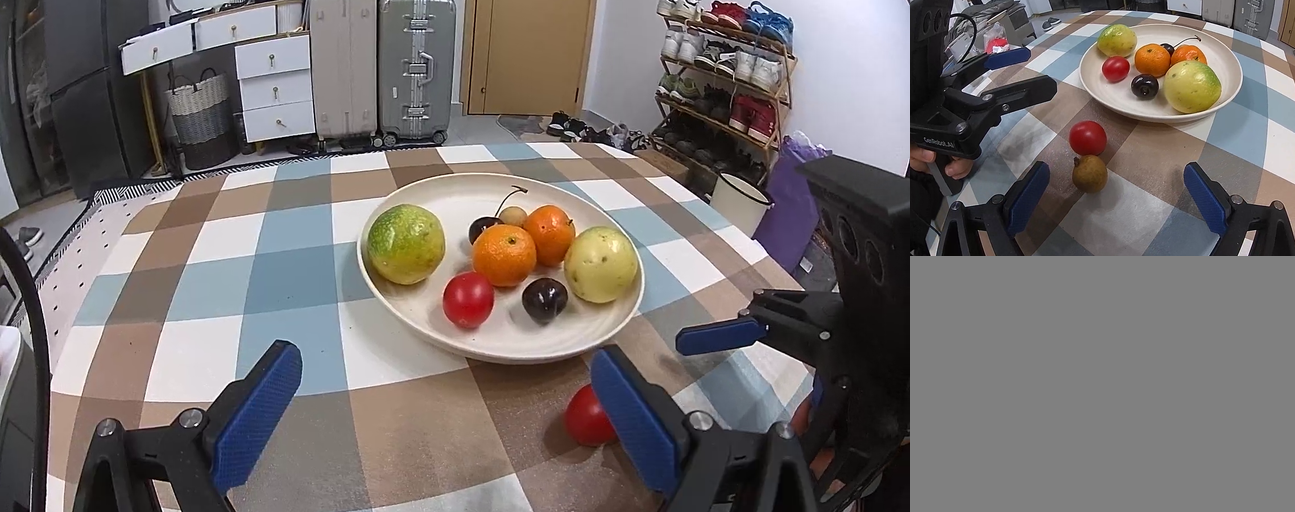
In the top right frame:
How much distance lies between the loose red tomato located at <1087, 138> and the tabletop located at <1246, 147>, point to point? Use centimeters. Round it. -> My estimate is 15 centimeters.
